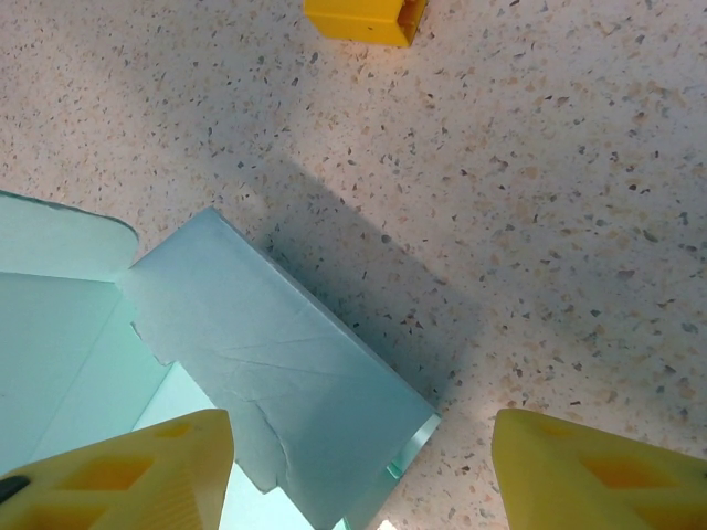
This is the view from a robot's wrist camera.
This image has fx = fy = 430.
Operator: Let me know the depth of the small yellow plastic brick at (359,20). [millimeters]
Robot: 146
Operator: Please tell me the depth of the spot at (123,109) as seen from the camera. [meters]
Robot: 0.219
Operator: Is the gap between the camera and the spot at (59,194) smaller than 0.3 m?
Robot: yes
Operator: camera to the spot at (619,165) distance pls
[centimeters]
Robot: 12.0
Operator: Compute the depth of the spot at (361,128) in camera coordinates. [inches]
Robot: 6.2
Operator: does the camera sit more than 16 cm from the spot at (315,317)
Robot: no
